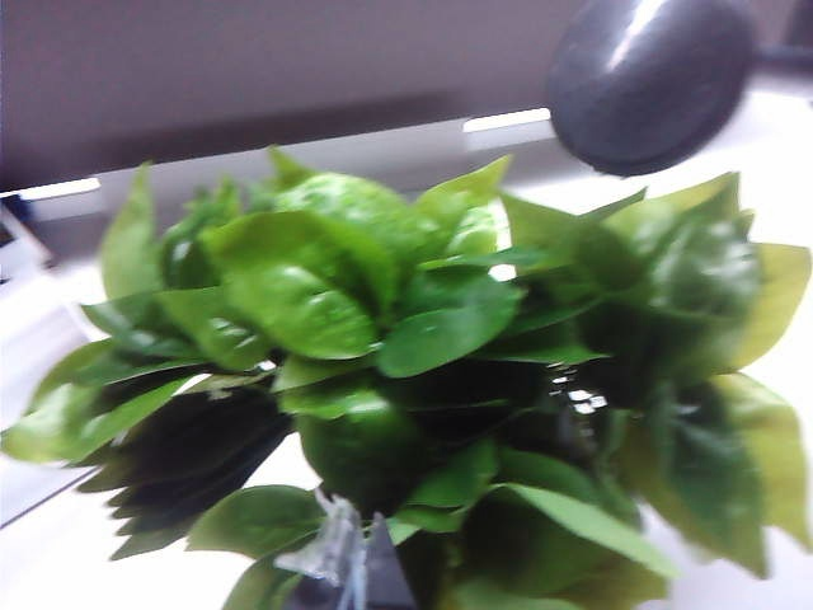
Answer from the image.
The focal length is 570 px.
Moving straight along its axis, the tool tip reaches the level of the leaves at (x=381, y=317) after 12 cm.
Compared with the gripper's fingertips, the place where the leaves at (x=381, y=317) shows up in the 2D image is higher.
